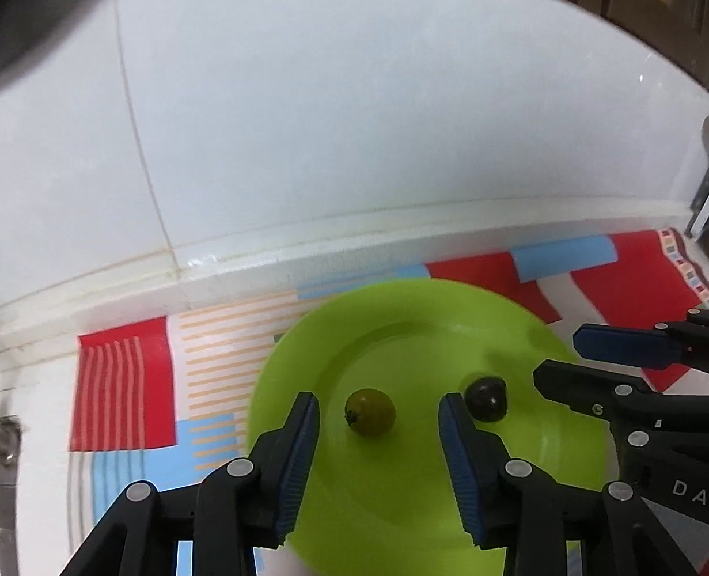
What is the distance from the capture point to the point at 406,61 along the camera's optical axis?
0.602ft

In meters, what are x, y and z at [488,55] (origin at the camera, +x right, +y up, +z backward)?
(0.086, 0.159, -0.188)

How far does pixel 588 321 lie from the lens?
0.26 m

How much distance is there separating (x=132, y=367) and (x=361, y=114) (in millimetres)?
232

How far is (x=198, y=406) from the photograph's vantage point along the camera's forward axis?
205 millimetres

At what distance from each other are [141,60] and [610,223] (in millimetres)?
452

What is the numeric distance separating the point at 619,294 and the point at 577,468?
0.691ft

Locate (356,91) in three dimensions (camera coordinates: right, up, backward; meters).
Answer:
(-0.001, 0.119, -0.192)

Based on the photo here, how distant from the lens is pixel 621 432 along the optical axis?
0.08m

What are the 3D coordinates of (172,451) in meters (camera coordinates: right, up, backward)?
(-0.115, -0.098, -0.182)

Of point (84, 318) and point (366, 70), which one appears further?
point (84, 318)

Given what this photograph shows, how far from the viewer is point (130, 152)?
17.2cm

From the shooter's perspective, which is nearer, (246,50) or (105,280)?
(246,50)

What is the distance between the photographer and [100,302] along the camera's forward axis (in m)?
0.22

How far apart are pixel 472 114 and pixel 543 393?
19.0 cm

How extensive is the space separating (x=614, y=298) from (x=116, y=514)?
1.261ft

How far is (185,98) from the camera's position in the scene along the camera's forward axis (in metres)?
0.16

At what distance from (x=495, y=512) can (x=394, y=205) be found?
22.9 cm

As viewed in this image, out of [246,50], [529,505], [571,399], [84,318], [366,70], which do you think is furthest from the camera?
[84,318]

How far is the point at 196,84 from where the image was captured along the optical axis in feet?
0.53

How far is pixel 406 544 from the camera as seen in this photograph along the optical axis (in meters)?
0.14

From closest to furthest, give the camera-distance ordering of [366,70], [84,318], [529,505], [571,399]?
1. [529,505]
2. [571,399]
3. [366,70]
4. [84,318]

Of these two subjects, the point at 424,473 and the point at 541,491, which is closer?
the point at 541,491
